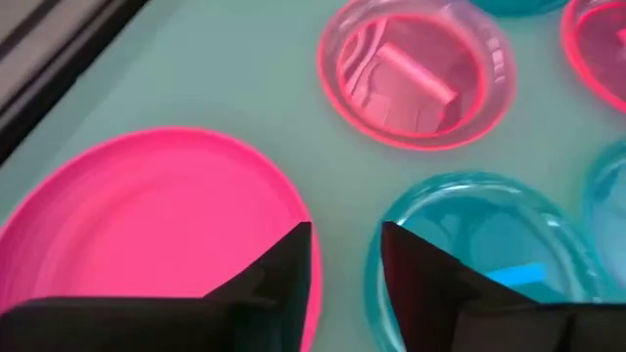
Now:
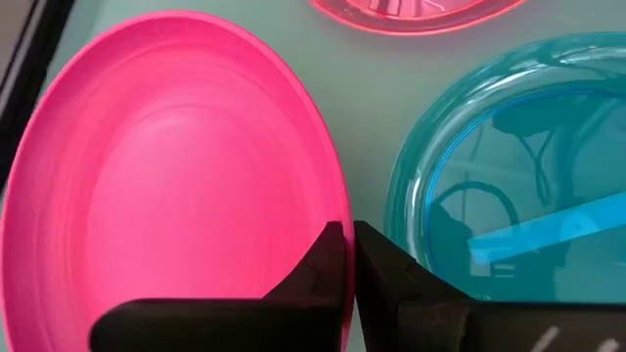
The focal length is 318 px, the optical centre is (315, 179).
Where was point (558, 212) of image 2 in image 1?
hidden
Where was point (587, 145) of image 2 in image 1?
[473, 236]
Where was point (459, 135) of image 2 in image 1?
[406, 217]
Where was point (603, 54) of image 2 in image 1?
[484, 187]
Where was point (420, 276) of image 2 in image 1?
on the gripper
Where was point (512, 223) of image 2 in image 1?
hidden
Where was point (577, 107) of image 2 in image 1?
[470, 213]
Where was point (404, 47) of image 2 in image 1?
[379, 152]
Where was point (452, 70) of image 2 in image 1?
[406, 175]
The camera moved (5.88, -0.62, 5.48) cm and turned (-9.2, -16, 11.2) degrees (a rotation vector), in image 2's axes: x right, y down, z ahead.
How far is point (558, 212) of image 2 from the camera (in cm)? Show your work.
Same point in image 1: hidden, so can't triangulate
Depth ≈ 12.7 cm
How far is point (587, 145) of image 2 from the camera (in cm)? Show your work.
Same point in image 1: (473, 236)
Lens distortion: small
Corrected for the turn = (473, 236) rotated by (9.2, 16, -11.2) degrees = (608, 143)
Shift in x = 608 - 587 = 21 px
Pixels from centre = 608 - 315 = 293 px
Depth = (focal length · move right - pixels from centre · move ahead) / shift = (318 · 5.88 - 293 · 5.48) / 21 = (1869.84 - 1605.64) / 21 = 264.2 / 21 = 12.6 cm
